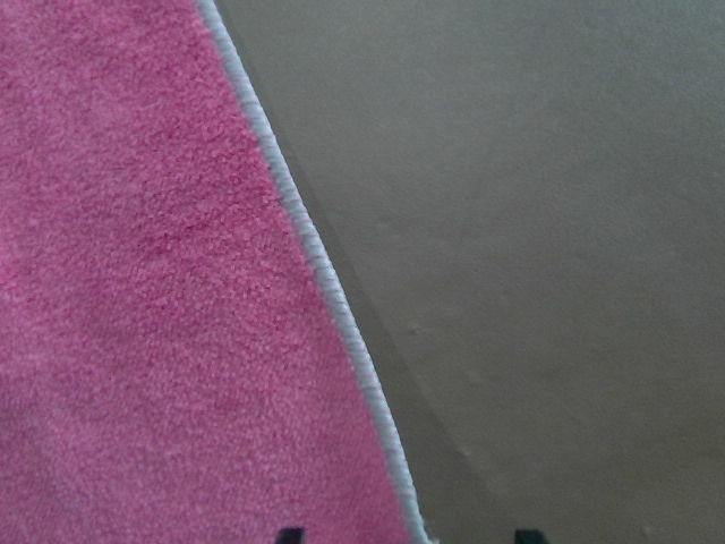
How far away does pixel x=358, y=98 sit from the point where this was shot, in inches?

6.8 in

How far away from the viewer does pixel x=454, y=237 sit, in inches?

6.5 in

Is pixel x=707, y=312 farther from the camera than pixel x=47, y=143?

no

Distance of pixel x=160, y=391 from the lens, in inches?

6.7 in

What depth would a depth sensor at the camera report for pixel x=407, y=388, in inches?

6.4 in

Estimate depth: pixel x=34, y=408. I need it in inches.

6.9 in

